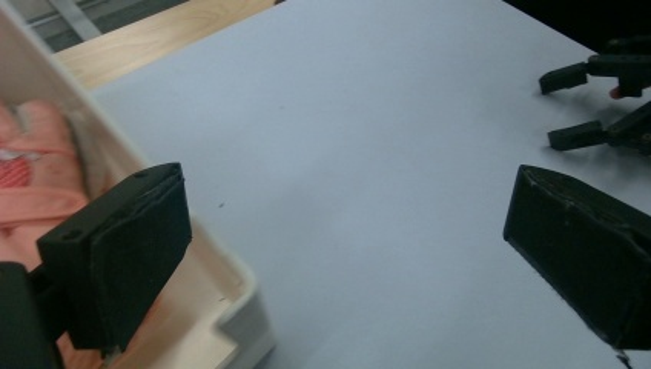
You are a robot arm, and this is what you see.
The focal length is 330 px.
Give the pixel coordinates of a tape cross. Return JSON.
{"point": null}

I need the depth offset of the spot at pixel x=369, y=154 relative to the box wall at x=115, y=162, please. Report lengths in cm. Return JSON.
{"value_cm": 7.0}

